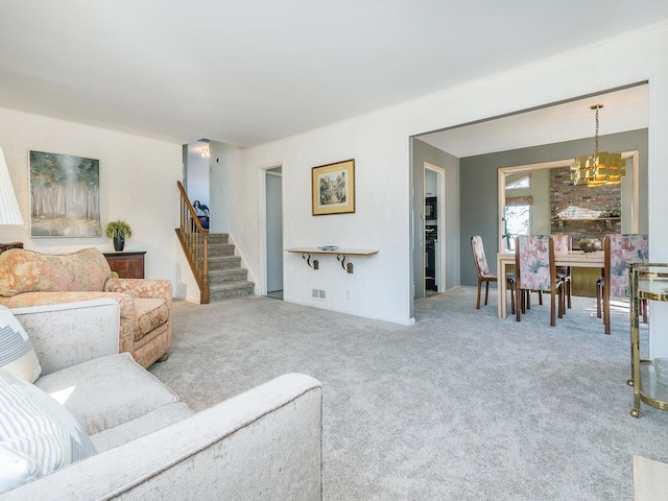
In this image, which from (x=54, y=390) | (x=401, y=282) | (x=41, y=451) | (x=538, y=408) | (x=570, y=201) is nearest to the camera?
(x=41, y=451)

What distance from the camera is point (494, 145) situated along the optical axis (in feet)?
19.0

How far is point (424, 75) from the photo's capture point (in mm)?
3168

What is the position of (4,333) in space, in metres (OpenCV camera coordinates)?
(-1.15, 0.29, 1.21)

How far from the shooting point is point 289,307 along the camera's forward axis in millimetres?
4801

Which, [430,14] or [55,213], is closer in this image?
[430,14]

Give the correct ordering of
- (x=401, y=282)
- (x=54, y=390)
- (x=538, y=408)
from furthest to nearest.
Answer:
(x=401, y=282)
(x=538, y=408)
(x=54, y=390)

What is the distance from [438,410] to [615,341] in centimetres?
229

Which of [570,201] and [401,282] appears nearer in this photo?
[401,282]

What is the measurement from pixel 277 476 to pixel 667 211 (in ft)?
10.1

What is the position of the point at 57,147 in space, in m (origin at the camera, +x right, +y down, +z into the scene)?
(-3.48, -1.30, 4.38)

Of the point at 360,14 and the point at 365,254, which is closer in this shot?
the point at 360,14

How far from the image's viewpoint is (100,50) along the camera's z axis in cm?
269

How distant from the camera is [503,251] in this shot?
660 cm

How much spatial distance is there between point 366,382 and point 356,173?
8.91 feet

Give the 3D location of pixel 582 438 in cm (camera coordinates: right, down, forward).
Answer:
(122, 92, 170)

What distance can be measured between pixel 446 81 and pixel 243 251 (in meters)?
4.09

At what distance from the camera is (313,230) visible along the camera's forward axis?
16.0ft

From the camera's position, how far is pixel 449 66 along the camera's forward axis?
118 inches

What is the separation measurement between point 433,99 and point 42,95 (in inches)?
159

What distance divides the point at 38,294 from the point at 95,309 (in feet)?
2.86

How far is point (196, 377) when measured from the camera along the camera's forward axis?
2.45 metres

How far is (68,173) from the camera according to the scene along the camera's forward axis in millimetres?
4418
